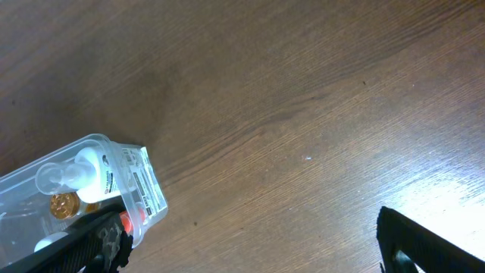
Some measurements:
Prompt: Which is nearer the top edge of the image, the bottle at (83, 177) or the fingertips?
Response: the bottle at (83, 177)

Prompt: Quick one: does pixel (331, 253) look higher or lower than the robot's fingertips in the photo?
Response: lower

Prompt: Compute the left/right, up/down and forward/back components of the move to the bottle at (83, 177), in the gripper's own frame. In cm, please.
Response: 16.5 centimetres left, 7.4 centimetres down and 14.1 centimetres forward

